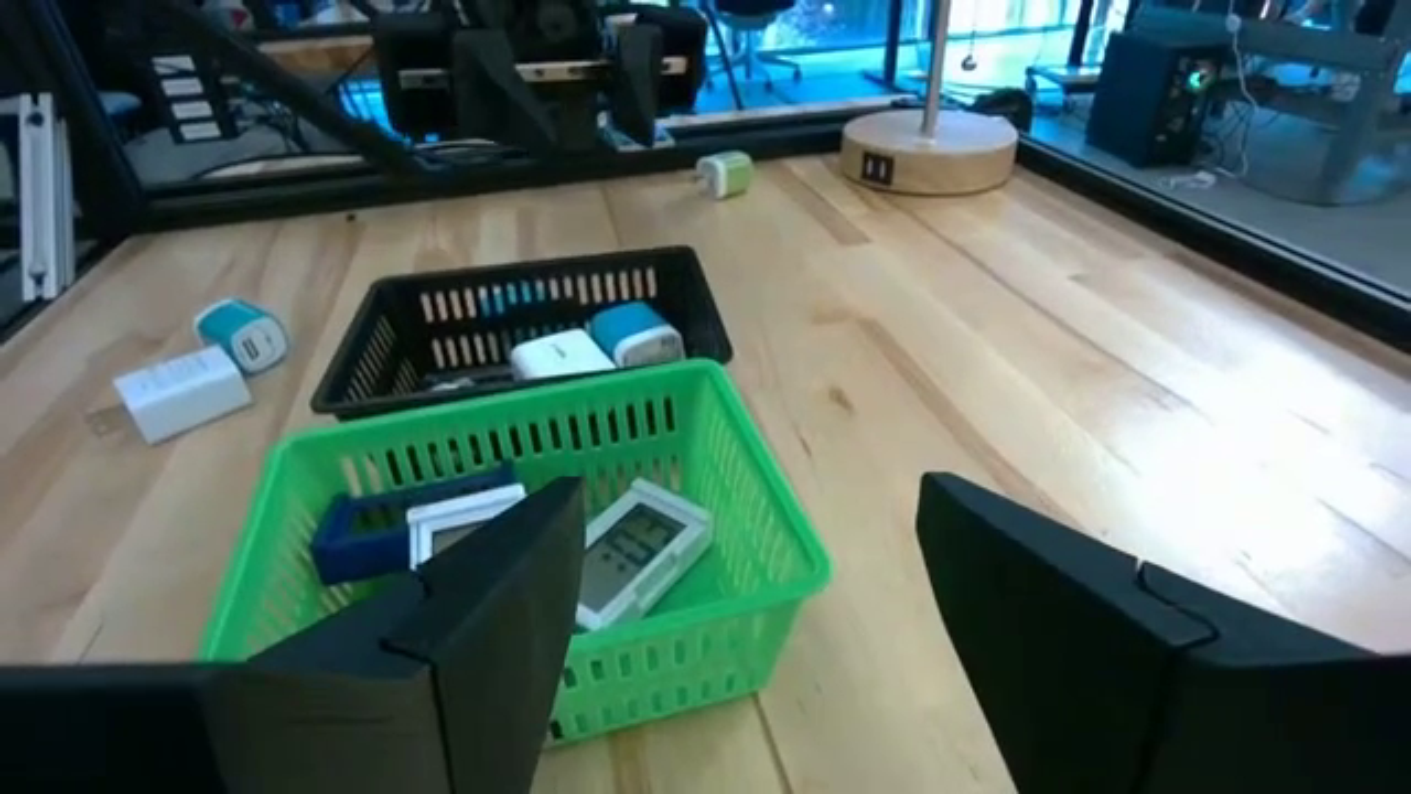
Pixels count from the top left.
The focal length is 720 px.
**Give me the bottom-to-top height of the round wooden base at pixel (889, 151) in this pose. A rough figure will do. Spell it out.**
three centimetres

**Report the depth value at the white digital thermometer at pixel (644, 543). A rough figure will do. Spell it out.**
twenty-five centimetres

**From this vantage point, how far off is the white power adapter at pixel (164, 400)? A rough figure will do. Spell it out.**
thirty-three centimetres

